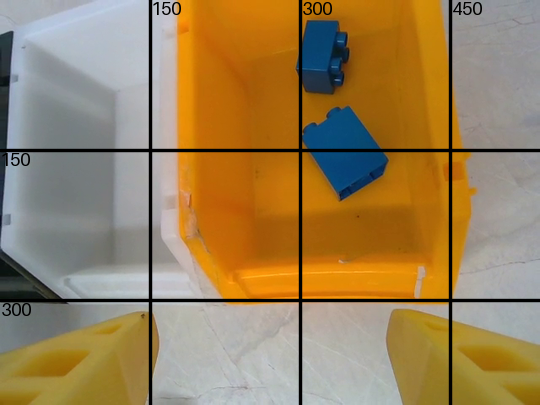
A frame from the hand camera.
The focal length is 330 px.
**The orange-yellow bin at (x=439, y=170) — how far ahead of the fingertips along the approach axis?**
5.0 cm

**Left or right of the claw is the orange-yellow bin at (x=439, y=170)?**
right

